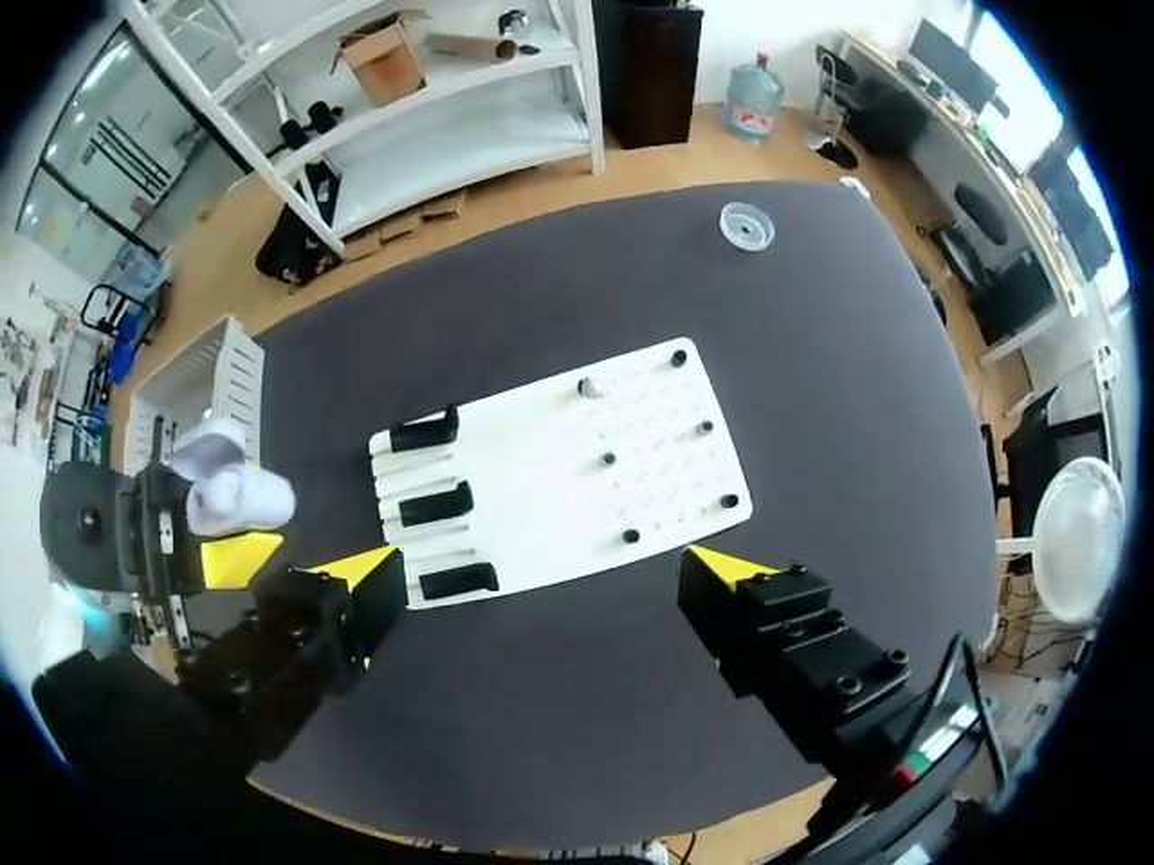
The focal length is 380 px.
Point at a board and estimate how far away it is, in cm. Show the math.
Location: (561, 471)
Edges: (526, 384), (586, 575)
Apparent size = sqrt((586 - 526)^2 + (575 - 384)^2) = 200 px
Real size ≈ 16.1 cm
Distance from the camera = focal length * real size / apparent size = 380 * 16.1 / 200 = 30.6 cm
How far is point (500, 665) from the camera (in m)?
0.267
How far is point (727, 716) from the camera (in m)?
0.229
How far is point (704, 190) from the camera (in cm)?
35.8
